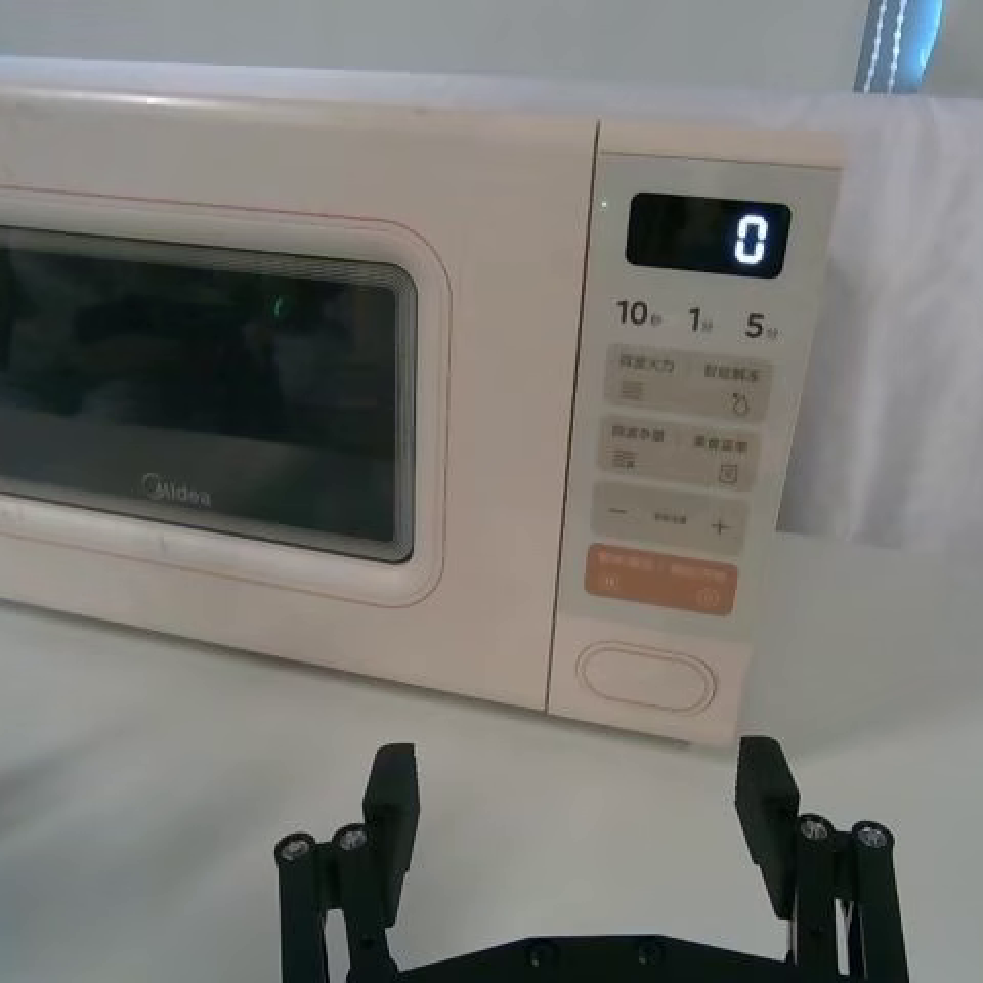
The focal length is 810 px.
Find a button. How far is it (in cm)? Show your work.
Pixel: (648, 678)
Edge pixels: (576, 665), (715, 688)
Size in the image = √((715 - 576)² + (688 - 665)²) = 141 px
Physical size ≈ 5.8 cm
Distance = focal length · physical size / size in the image = 810 · 5.8 / 141 = 33.3 cm
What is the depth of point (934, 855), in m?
0.314
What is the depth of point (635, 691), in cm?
33.8
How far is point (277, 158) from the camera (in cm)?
29.0
